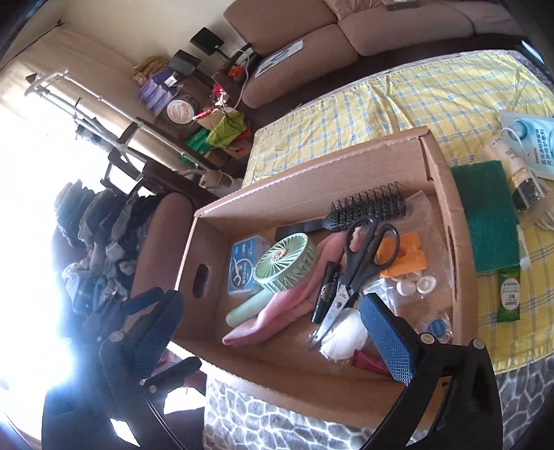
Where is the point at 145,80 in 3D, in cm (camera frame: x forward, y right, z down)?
(121.1, -105.2, -124.4)

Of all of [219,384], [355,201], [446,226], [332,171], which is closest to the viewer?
[446,226]

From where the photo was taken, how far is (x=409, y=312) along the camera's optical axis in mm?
165

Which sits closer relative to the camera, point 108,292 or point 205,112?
point 108,292

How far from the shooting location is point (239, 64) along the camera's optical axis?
1.10 metres

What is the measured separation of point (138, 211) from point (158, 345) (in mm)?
904

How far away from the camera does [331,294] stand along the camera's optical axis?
8.57 inches

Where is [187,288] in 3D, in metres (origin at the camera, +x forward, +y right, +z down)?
(0.316, -0.137, 0.096)

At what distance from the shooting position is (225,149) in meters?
1.39

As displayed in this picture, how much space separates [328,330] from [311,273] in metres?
0.07

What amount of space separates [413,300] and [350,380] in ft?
0.33

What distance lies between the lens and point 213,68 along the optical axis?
1.34 m

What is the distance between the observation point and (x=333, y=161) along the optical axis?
0.20m

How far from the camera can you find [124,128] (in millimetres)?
1199

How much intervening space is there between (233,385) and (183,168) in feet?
5.28

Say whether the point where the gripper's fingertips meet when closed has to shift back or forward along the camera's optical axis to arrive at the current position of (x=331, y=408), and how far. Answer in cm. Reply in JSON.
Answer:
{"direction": "back", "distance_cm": 2.7}

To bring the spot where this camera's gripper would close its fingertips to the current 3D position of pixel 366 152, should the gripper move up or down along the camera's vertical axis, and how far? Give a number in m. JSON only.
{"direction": "up", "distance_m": 0.110}

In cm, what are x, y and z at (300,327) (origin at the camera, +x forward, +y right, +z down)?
(24.2, 3.5, 12.2)

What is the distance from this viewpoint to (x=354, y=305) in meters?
0.21

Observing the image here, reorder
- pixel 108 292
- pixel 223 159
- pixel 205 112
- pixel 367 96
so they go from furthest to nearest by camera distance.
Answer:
pixel 223 159 → pixel 205 112 → pixel 108 292 → pixel 367 96

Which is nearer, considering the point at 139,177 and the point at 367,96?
the point at 367,96

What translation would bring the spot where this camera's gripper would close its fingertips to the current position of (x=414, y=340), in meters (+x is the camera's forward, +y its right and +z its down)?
(-0.068, 0.055, 0.007)

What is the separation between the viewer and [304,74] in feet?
2.47

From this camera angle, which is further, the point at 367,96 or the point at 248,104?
the point at 248,104

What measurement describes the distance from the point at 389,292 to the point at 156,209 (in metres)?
0.92

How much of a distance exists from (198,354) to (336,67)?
103.9 centimetres

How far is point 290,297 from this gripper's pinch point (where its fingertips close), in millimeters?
117
